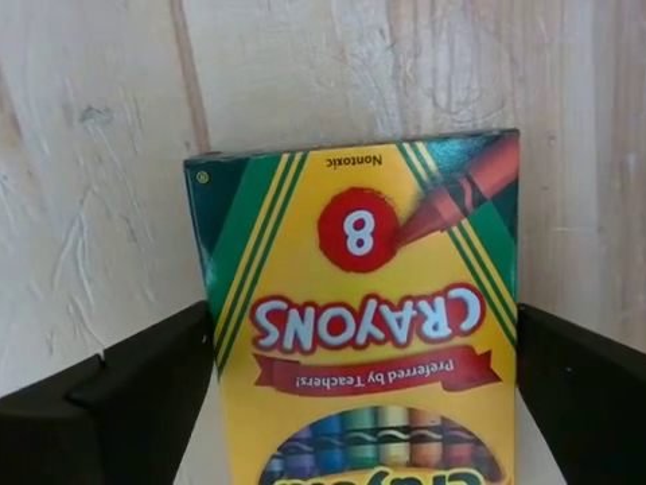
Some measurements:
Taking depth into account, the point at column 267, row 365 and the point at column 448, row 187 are 0.054 m apart.
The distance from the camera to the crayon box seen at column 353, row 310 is 0.092 m.
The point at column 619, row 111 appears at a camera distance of 0.092 m.
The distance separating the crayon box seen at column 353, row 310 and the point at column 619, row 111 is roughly 0.070 m.
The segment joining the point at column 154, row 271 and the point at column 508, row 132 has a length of 0.083 m.
